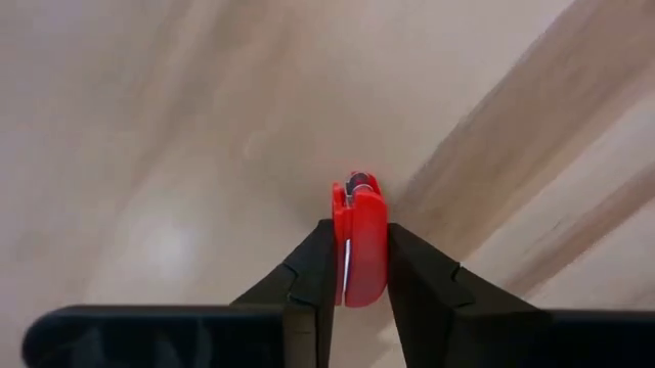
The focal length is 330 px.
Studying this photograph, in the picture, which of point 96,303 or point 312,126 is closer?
point 312,126

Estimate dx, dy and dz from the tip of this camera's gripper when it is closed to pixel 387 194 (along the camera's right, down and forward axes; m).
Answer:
(0.010, -0.016, 0.004)

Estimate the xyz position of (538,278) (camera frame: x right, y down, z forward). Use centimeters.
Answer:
(9.5, 4.2, 14.9)

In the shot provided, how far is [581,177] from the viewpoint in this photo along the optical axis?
123 millimetres

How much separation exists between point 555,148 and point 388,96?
0.065 m

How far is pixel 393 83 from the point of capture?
94 mm

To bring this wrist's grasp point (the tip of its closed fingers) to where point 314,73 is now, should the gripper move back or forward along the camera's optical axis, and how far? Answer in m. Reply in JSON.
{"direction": "back", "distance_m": 0.020}

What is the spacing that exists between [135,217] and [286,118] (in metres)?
0.057

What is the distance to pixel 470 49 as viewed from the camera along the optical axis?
0.305 ft

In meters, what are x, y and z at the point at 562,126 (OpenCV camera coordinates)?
(0.078, -0.020, 0.110)

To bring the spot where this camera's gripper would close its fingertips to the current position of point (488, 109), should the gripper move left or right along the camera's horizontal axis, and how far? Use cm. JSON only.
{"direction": "right", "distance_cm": 4.0}

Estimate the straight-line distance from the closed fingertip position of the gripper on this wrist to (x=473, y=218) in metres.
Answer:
0.047

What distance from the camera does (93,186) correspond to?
0.316 ft

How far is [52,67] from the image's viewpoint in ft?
0.263

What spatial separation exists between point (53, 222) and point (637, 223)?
0.220 metres

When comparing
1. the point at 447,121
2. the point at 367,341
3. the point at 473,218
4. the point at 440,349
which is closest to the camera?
the point at 440,349

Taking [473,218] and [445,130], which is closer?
[445,130]

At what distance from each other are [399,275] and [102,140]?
0.287 ft

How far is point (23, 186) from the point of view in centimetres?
9.3

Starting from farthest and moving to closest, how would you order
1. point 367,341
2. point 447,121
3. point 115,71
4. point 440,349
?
point 367,341, point 447,121, point 115,71, point 440,349

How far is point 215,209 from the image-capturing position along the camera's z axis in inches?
4.17

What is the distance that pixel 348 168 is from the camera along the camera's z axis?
106 millimetres

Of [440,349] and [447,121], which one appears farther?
[447,121]

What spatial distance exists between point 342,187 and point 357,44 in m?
0.044

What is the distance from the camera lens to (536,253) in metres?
0.140

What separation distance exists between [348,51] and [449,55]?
0.029 metres

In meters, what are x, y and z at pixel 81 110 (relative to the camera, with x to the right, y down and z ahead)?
(-0.065, -0.020, 0.086)
